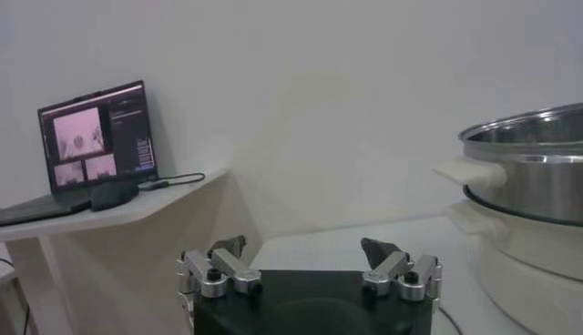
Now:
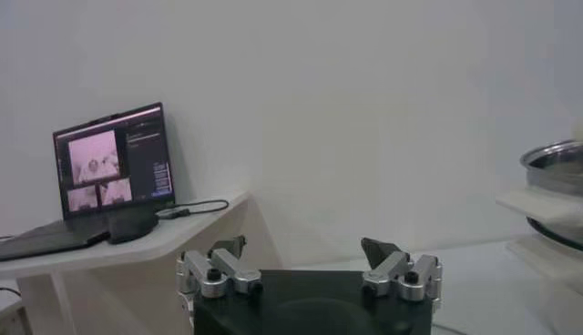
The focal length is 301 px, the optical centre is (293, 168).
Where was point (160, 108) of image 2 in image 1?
[142, 86]
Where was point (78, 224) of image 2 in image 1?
[65, 196]
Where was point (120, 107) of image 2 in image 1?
[103, 85]
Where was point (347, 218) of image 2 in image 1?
[319, 192]
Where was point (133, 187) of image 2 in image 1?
[117, 163]
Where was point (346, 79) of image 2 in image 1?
[319, 60]
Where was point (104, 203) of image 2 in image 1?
[90, 178]
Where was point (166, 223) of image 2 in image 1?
[146, 193]
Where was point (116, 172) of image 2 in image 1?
[100, 148]
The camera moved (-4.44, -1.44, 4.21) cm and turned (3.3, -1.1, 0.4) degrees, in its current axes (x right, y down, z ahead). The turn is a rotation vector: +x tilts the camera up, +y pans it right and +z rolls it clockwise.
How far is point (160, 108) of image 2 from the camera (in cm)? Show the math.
Match in image 1: (142, 86)
Lens distortion: small
Corrected for the turn = (142, 86) rotated by (-3.3, 1.1, -0.4) degrees = (151, 106)
Shift in x = 151 - 160 = -9 px, too small to triangulate
Depth by eye ≈ 73.7 cm
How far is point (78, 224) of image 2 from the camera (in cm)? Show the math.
Match in image 1: (65, 196)
Lens distortion: small
Corrected for the turn = (65, 196) rotated by (-3.3, 1.1, -0.4) degrees = (73, 215)
Shift in y = 215 - 224 = -9 px, too small to triangulate
Depth by eye ≈ 66.4 cm
